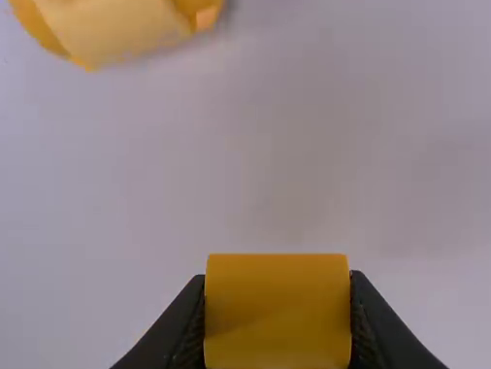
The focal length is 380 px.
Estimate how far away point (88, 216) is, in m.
0.169
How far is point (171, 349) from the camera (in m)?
0.064
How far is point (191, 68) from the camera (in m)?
0.143
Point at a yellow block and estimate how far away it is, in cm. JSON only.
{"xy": [277, 310], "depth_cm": 8.2}
